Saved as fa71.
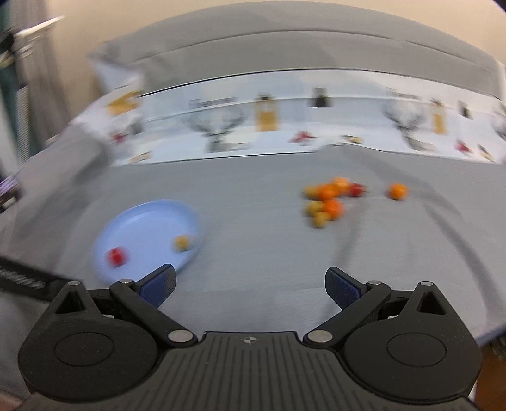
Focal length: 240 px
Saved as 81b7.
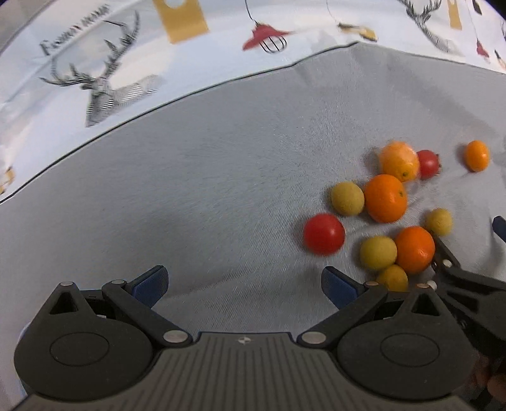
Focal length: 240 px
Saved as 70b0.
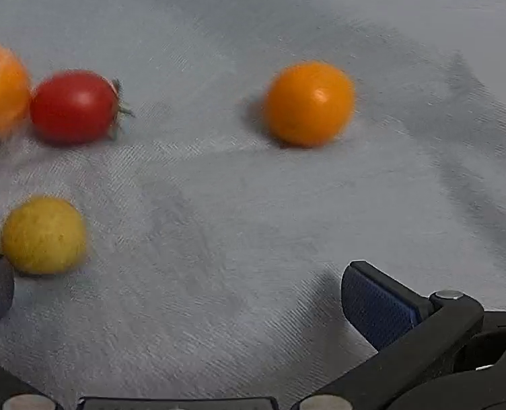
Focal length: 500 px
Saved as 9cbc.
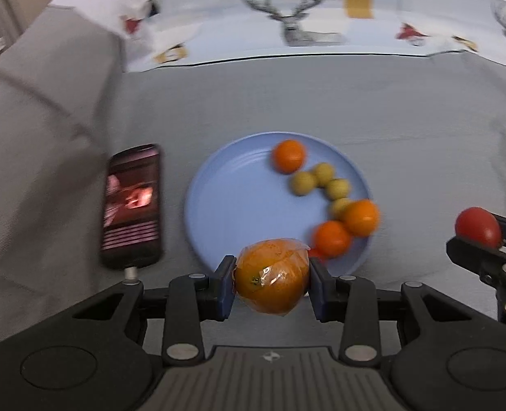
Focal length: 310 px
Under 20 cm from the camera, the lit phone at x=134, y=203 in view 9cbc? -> no
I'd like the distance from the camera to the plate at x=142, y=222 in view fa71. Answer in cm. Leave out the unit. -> 41.8
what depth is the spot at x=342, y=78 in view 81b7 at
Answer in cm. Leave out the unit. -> 21.0
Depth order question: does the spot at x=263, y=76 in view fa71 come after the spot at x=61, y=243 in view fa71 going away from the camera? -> yes
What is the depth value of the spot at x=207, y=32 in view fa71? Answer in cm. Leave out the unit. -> 53.3
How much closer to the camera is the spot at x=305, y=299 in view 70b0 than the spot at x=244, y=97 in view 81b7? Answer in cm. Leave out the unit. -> 6.8
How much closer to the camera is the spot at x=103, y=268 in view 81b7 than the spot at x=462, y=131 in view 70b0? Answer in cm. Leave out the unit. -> 4.1
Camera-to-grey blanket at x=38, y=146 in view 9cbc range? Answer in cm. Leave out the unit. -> 23.8
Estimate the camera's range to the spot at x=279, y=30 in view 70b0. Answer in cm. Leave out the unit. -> 24.1
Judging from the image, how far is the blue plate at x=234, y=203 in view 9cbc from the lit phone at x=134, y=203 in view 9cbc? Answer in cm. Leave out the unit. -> 11.6
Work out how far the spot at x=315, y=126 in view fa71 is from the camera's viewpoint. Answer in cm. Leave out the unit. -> 65.3
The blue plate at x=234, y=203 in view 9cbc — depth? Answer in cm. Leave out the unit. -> 33.0
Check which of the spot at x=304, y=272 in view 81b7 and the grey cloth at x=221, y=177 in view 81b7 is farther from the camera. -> grey cloth at x=221, y=177 in view 81b7
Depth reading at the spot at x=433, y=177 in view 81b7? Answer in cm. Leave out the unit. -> 16.6
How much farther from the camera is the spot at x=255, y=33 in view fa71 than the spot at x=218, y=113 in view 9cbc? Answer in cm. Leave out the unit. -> 12.1
